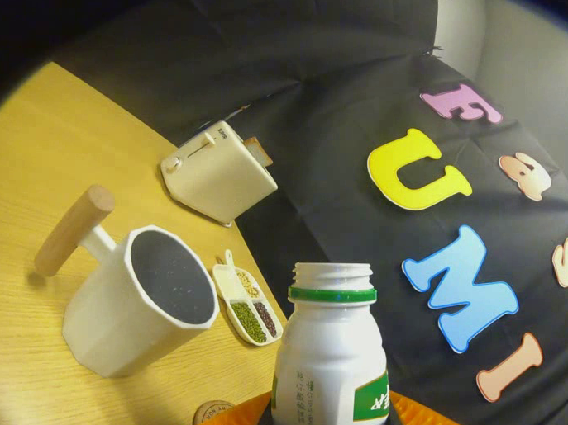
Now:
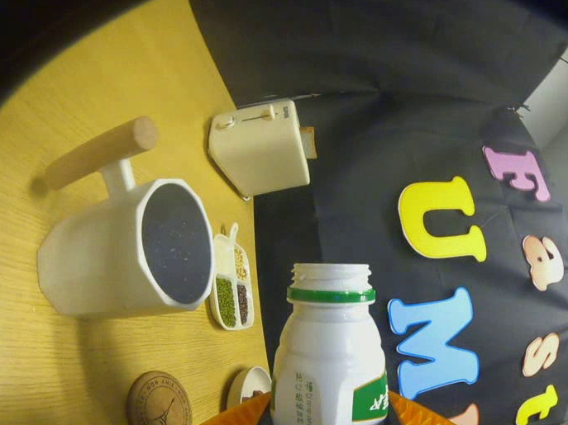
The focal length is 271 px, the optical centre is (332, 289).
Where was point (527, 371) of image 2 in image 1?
[563, 282]
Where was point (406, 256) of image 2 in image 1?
[398, 216]
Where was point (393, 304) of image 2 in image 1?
[406, 264]
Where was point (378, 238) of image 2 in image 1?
[365, 210]
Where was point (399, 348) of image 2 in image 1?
[430, 303]
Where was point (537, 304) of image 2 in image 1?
[541, 215]
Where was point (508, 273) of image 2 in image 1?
[500, 196]
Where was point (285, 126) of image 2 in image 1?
[228, 146]
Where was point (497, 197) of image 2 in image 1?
[455, 133]
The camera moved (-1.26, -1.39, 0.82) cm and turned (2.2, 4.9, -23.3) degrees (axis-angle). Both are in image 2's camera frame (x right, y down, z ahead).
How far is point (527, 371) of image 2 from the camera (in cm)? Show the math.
Match in image 1: (563, 282)
Lens distortion: too large to triangulate
Depth by eye ~ 77.0 cm
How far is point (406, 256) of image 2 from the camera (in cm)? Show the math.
Match in image 1: (398, 216)
Lens distortion: too large to triangulate
Depth by eye ~ 79.8 cm
